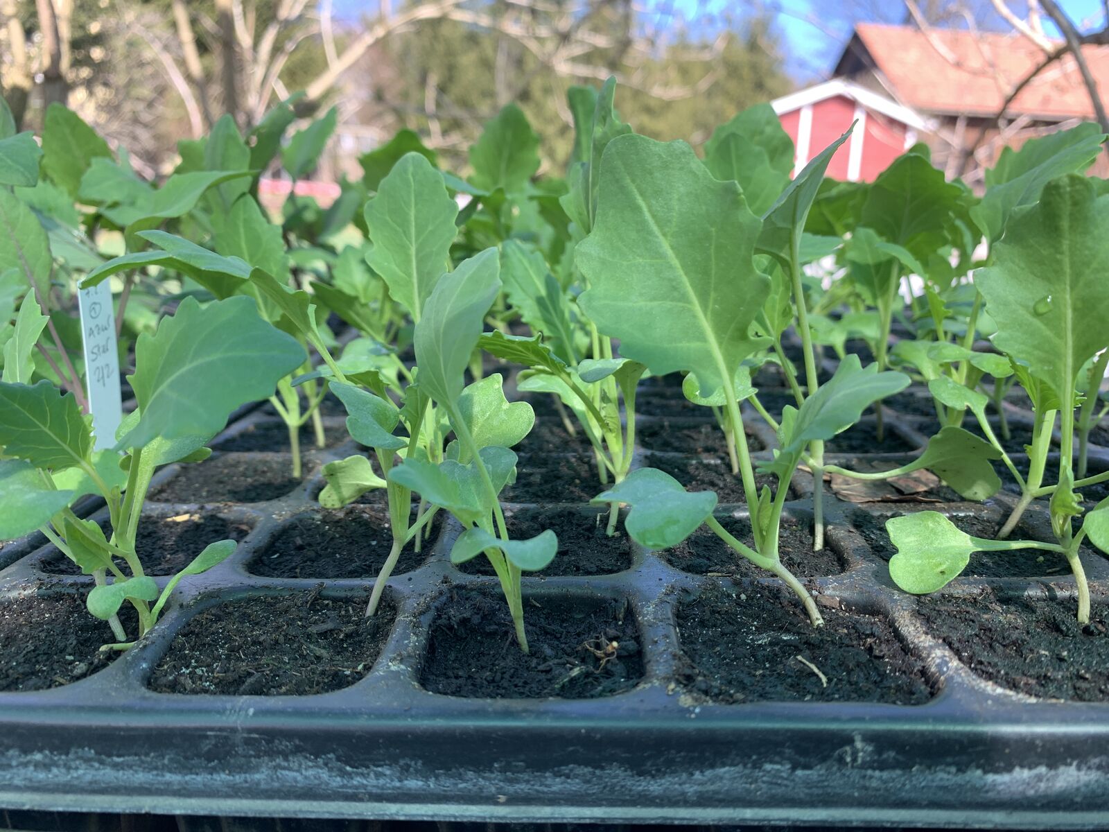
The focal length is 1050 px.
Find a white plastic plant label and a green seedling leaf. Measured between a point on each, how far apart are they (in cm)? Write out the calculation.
White plastic plant label: pixel (100, 363), depth: about 26.7 cm
Green seedling leaf: pixel (674, 263), depth: about 20.1 cm
Offset in the image plane: about 14.0 cm
Depth offset = 26.7 - 20.1 = 6.6 cm
Total distance = sqrt(offset in the image plane^2 + depth offset^2) = sqrt(14.0^2 + 6.6^2) = 15.5 cm
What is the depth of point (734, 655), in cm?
21.1
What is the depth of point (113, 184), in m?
0.34
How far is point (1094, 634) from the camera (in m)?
0.22
